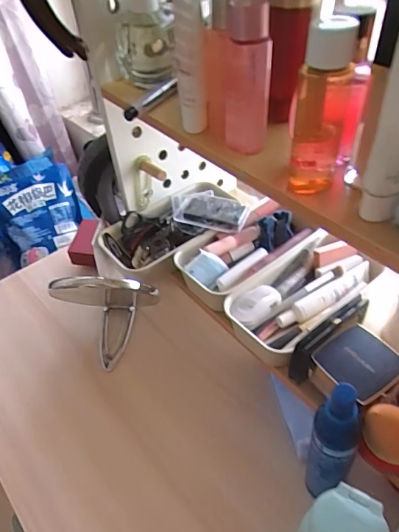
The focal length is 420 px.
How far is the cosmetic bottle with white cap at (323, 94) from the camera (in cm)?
28.4
